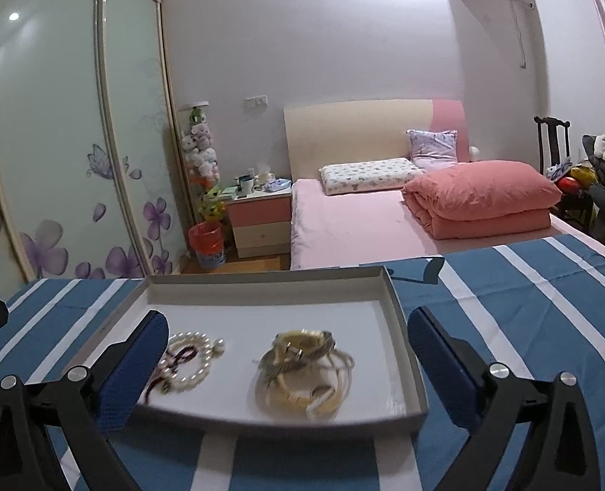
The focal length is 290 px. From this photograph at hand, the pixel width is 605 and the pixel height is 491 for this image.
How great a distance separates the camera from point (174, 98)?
1918mm

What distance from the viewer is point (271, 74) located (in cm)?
187.6

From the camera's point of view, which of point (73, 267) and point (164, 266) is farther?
point (164, 266)

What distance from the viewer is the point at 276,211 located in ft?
6.376

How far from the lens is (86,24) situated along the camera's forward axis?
0.841m

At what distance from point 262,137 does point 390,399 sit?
6.973 feet

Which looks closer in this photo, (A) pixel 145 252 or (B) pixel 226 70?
(A) pixel 145 252

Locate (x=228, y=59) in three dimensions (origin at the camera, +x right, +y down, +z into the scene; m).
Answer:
(-0.550, -1.414, 1.814)

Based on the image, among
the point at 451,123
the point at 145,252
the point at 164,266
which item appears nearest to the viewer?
the point at 145,252

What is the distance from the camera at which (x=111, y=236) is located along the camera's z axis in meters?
1.266

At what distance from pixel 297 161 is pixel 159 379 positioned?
1995mm

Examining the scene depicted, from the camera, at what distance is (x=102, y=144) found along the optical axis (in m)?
1.177

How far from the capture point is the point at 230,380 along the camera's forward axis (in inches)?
9.52

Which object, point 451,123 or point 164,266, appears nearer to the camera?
point 164,266

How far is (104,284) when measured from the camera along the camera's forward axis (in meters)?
0.426

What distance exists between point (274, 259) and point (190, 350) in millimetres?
1737

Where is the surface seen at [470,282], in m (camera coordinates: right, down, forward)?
(0.219, 0.051, 0.330)

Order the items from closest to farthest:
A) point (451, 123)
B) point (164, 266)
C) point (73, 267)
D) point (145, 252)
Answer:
1. point (73, 267)
2. point (145, 252)
3. point (164, 266)
4. point (451, 123)

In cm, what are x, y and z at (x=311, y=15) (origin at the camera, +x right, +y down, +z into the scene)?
(8.9, -173.5, 167.4)

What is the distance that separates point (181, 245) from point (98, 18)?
172.1cm

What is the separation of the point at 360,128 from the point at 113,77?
1.709 metres

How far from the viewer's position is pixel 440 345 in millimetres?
83

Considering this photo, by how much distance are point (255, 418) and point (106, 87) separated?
1658 millimetres
